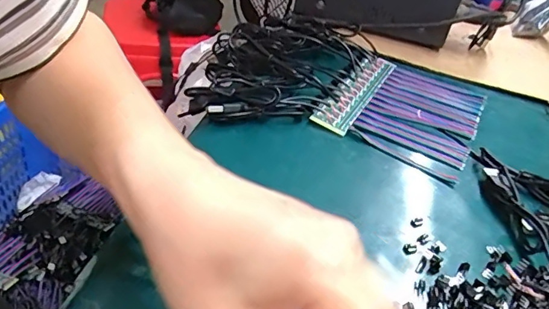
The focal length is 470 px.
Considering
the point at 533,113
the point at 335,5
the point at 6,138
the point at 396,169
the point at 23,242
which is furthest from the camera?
the point at 6,138

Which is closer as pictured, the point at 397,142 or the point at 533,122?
the point at 397,142

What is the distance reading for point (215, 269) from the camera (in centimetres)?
15.9

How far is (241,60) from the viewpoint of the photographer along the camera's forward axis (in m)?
0.423

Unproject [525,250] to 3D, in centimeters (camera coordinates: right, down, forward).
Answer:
(16.1, 6.1, 30.2)

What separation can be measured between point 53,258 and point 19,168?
29.0 centimetres

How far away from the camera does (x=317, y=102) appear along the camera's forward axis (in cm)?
39.0

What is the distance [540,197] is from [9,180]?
102.9 centimetres

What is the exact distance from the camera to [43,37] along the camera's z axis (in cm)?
27.0

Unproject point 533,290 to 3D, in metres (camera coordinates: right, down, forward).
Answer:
(0.149, 0.078, 0.270)

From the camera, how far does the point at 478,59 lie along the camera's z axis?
0.522 m

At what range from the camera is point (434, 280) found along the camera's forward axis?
27.5 centimetres

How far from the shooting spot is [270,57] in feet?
1.351

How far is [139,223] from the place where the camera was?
0.181m

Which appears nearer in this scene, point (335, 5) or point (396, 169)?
point (396, 169)

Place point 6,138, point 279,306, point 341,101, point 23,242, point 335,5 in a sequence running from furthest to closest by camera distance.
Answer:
point 6,138 > point 23,242 > point 335,5 > point 341,101 > point 279,306

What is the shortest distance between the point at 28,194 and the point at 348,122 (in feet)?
3.079

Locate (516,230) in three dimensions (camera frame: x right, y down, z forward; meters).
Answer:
(0.163, 0.051, 0.317)

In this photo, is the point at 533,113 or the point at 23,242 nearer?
the point at 533,113

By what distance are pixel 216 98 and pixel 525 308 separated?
0.837 feet

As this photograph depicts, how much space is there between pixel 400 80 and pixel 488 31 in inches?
5.87

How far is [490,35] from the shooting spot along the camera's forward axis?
53.9cm
